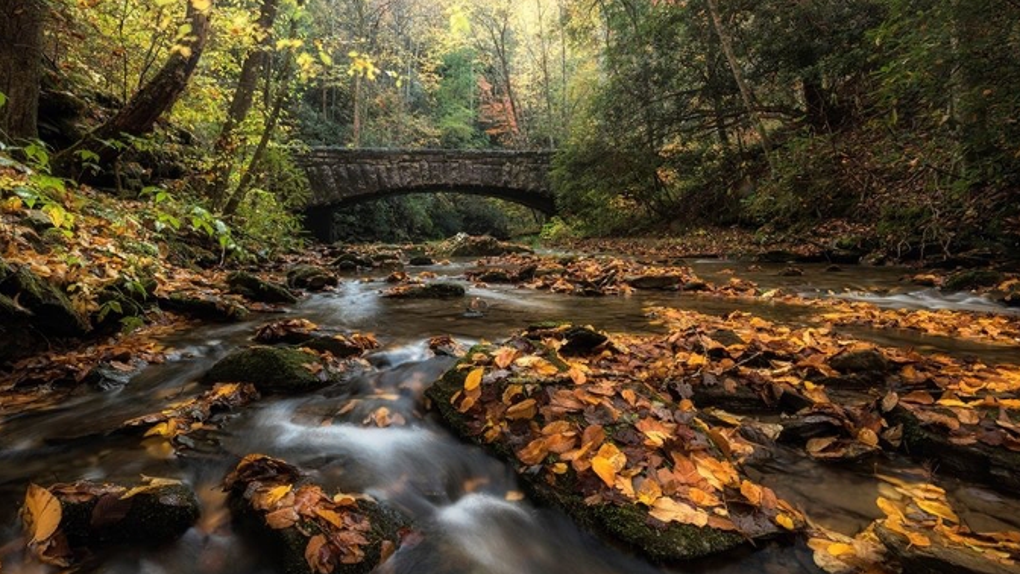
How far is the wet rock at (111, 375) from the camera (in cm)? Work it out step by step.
Edges: (84, 378), (138, 374)
Actual size ≈ 34.5 cm
Size in pixels = √((138 − 84)² + (378 − 374)²) = 54 px
Focal length ≈ 540 px
Distance = focal length × actual size ÷ size in pixels = 540 × 34.5 ÷ 54 = 345.0 cm
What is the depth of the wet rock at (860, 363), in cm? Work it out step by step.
Edges: (828, 362), (889, 362)
Actual size ≈ 35.8 cm
Size in pixels = 889 − 828 = 61 px
Distance = focal length × actual size ÷ size in pixels = 540 × 35.8 ÷ 61 = 316.9 cm
